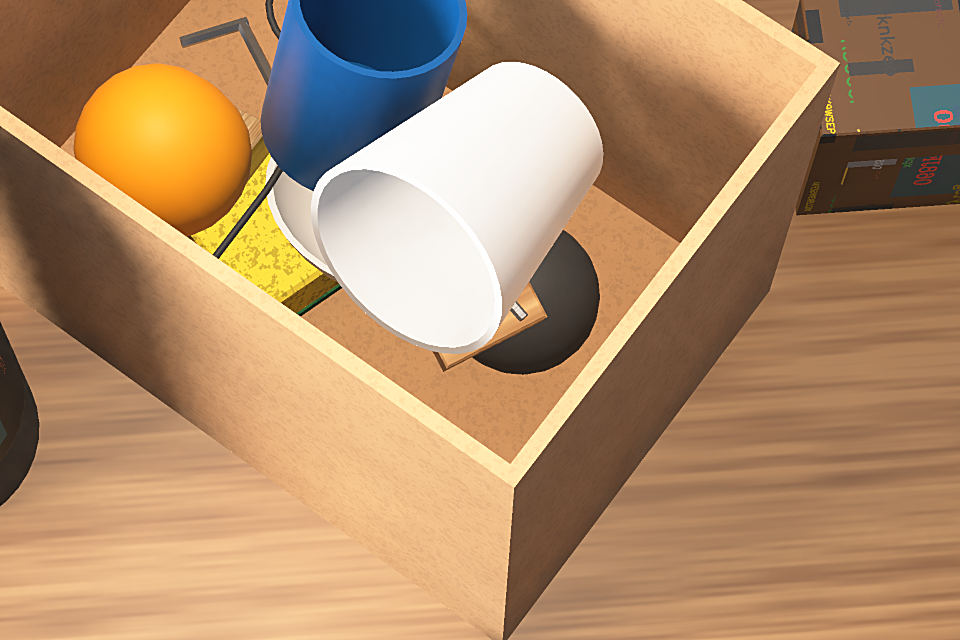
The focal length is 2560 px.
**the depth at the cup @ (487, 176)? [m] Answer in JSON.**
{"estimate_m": 0.907}

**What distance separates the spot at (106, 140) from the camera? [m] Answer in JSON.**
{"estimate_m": 1.024}

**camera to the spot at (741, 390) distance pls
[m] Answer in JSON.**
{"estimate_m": 1.115}

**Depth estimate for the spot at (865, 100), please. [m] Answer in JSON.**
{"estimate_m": 1.074}

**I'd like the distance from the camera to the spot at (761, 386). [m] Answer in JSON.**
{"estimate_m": 1.115}

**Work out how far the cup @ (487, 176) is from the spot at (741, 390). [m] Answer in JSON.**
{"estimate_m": 0.249}

